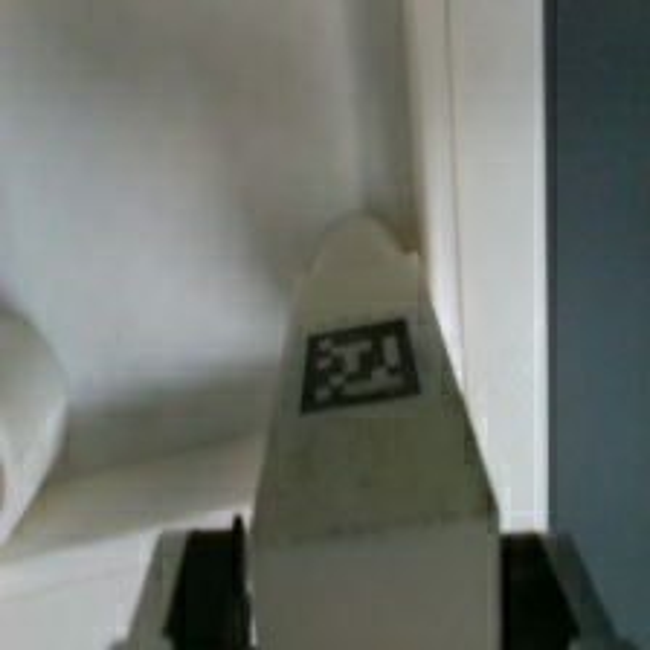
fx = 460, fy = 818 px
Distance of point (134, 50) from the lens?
13.1 centimeters
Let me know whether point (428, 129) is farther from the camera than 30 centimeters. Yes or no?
no
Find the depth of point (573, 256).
14.2 centimeters
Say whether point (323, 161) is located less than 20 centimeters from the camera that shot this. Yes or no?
yes
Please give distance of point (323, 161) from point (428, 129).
3.7 centimeters
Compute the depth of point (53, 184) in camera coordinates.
13.9 centimeters
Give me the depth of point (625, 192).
13.9 centimeters
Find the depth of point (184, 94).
13.3 centimeters
